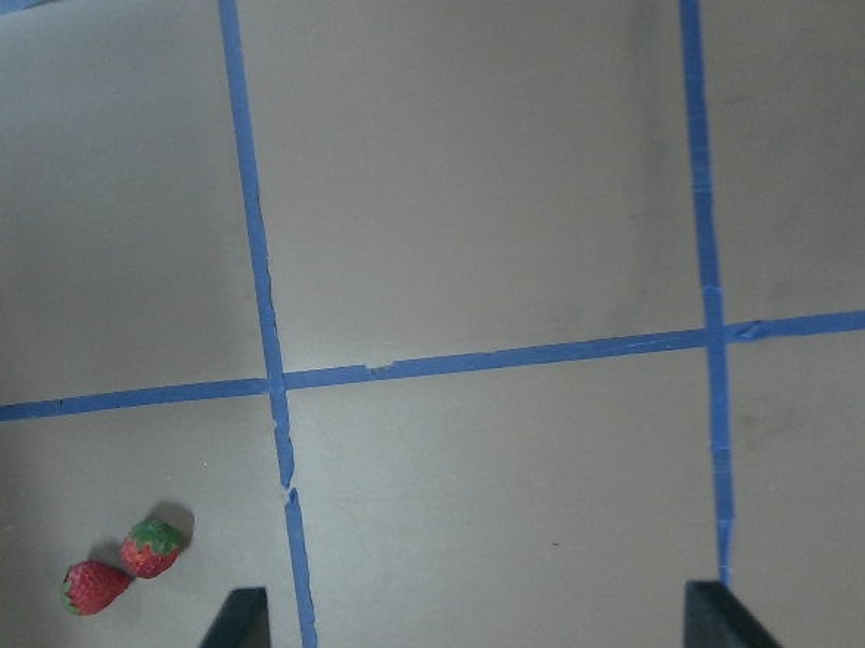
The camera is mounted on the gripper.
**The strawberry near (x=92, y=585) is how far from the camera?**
Around 0.402 m.

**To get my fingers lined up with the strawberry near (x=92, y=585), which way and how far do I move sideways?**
0.208 m to the left.

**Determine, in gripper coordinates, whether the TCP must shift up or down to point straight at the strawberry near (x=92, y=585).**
Down.

